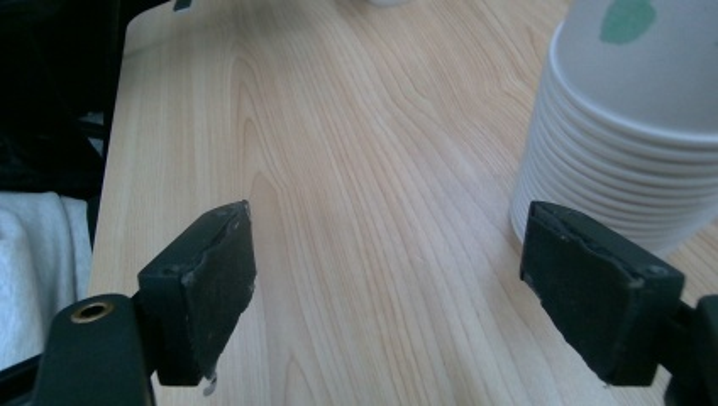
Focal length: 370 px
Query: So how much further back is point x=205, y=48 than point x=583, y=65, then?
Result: 258mm
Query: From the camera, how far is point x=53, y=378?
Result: 50mm
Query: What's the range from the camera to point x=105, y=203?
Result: 274mm
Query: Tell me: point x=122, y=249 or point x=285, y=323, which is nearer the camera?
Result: Point x=285, y=323
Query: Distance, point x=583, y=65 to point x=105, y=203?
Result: 308mm
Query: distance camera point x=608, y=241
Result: 71mm
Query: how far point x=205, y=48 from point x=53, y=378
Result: 373mm
